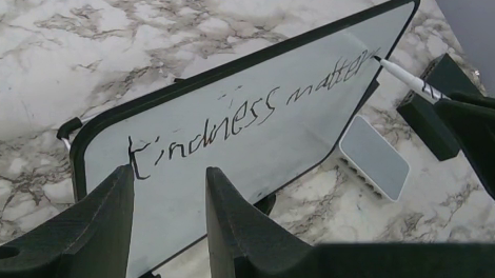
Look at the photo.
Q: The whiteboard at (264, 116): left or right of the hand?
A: Right.
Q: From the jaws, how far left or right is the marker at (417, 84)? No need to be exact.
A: Right 7 in.
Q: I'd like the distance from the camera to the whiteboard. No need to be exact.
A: About 11 in.
